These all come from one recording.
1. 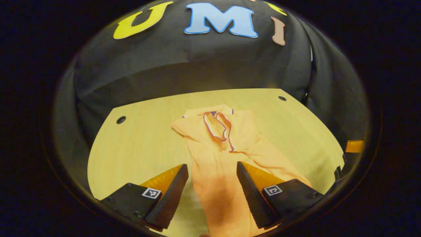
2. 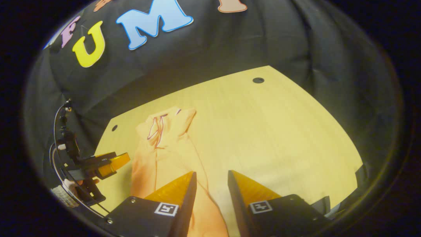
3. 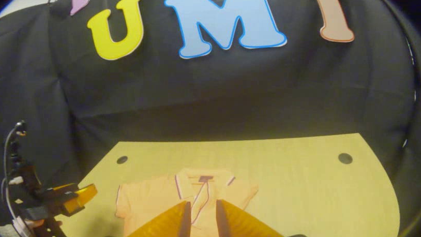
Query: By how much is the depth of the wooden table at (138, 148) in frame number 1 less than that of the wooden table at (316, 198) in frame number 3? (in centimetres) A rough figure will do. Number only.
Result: 4
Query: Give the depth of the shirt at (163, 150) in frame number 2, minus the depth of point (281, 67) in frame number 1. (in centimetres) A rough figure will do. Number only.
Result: -20
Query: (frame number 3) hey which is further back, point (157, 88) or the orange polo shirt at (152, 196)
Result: point (157, 88)
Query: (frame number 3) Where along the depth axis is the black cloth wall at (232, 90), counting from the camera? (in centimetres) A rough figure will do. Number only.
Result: 55
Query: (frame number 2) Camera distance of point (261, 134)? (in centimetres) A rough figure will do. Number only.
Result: 31
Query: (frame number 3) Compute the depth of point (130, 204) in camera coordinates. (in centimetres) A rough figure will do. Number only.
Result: 37
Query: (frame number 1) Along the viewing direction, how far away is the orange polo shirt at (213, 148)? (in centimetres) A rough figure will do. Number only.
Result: 27
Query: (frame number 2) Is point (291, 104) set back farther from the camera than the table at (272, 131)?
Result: yes
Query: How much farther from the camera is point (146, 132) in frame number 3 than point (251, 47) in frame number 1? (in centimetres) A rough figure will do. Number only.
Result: 28
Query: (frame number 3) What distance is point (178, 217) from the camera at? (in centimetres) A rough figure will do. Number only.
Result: 11
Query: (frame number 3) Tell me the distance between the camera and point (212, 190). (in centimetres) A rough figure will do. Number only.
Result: 40
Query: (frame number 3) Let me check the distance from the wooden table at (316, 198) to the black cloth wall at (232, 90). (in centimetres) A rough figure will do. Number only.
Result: 45
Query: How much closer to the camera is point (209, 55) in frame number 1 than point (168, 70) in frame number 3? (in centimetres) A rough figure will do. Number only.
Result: 11
